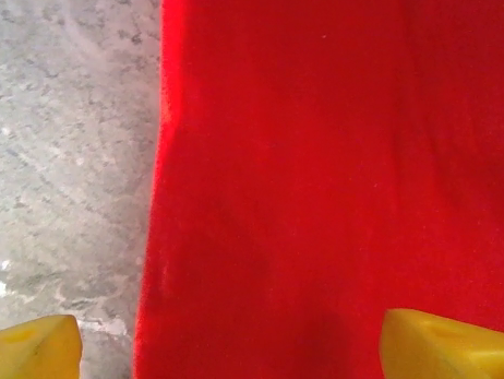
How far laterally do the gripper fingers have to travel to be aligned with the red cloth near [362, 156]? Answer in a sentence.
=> The TCP must translate sideways to align with the red cloth near [362, 156], by 3.9 centimeters right.
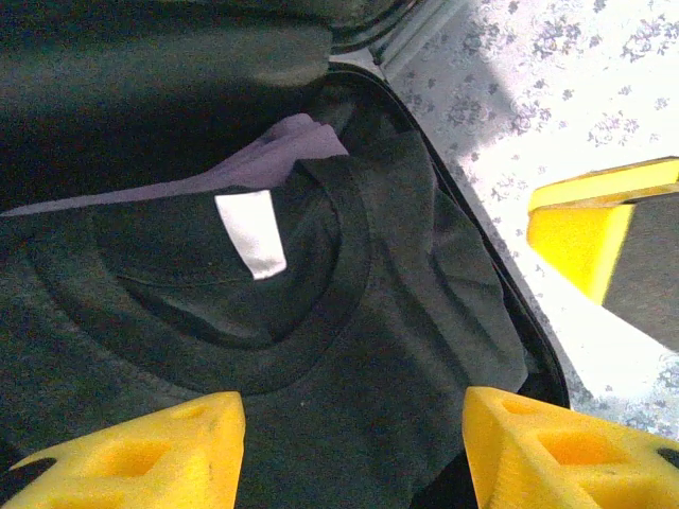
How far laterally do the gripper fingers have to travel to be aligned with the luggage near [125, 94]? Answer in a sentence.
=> The TCP must translate sideways to align with the luggage near [125, 94], by 10.6 centimeters left.
